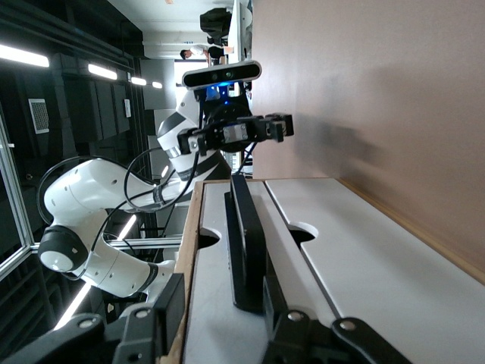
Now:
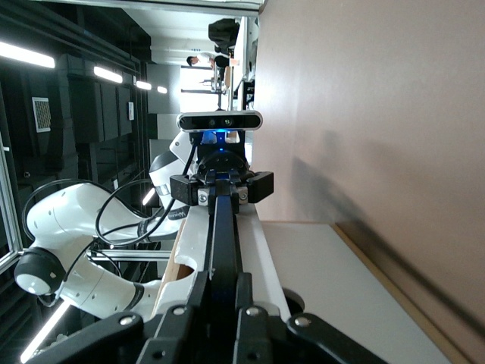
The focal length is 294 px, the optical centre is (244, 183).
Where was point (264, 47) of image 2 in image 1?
[259, 27]
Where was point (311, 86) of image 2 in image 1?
[310, 54]
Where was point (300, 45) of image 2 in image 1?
[296, 17]
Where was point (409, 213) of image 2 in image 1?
[408, 144]
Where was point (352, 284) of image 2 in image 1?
[360, 214]
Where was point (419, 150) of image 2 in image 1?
[414, 84]
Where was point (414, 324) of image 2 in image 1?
[417, 235]
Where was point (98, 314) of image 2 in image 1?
[116, 292]
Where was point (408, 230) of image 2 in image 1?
[408, 160]
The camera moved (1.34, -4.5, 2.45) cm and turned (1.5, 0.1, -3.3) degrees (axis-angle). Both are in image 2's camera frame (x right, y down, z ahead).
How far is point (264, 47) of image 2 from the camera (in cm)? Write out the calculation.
In image 1: (259, 27)
Lens distortion: small
Without the rotation = (259, 27) rotated by (-1.5, -0.1, 3.3) degrees = (267, 38)
Disparity in y = 38 - 47 = -9 px, too small to triangulate
Estimated depth ≈ 110.1 cm
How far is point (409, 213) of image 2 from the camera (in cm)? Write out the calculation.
In image 1: (408, 144)
Lens distortion: small
Without the rotation = (408, 144) rotated by (-1.5, -0.1, 3.3) degrees = (409, 161)
Disparity in y = 161 - 213 = -52 px
Pixels from centre = 161 - 183 = -22 px
Depth = (focal length × move down - pixels from centre × move ahead) / disparity = (294 × (-4.5) - (-22) × 2.45) / (-52) = (-1323 - (-53.9)) / (-52) = -1269.1 / (-52) = 24.4 cm
